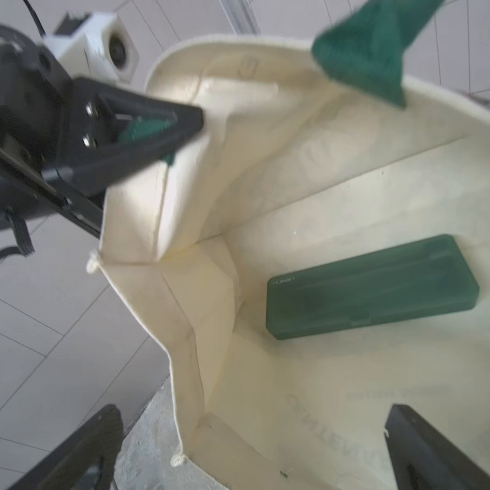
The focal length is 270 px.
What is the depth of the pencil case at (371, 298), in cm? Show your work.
Actual size ~ 6.5 cm
Endpoints: (364, 254), (376, 325)
Size in the image = sqrt((376 - 364)**2 + (325 - 254)**2) = 72 px
Depth = focal length * actual size / size in the image = 270 * 6.5 / 72 = 24.4 cm
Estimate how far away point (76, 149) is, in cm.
14.8
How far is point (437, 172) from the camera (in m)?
0.226
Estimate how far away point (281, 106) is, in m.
0.179
